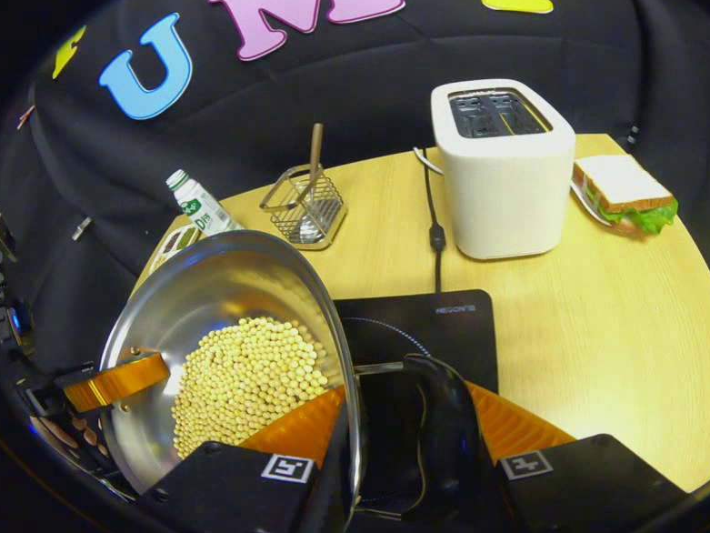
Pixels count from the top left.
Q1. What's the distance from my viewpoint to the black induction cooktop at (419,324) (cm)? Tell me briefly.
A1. Seen from the camera, the black induction cooktop at (419,324) lies at a depth of 25.3cm.

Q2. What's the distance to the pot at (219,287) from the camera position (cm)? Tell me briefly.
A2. Seen from the camera, the pot at (219,287) lies at a depth of 22.5cm.

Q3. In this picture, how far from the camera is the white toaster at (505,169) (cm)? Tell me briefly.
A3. The camera sees the white toaster at (505,169) at a depth of 20.5cm.

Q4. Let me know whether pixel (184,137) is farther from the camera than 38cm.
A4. Yep.

